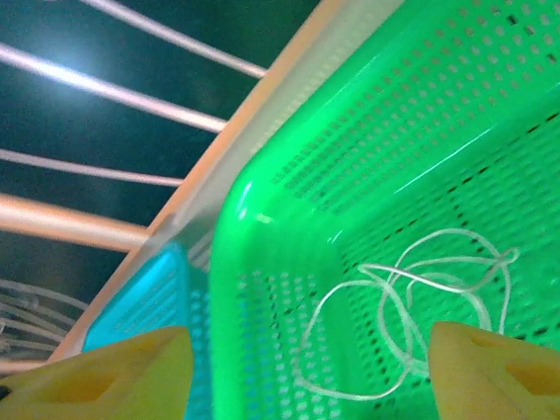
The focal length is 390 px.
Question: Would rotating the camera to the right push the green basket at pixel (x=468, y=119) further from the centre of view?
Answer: no

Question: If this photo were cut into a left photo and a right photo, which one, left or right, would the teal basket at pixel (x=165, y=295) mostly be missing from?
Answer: right

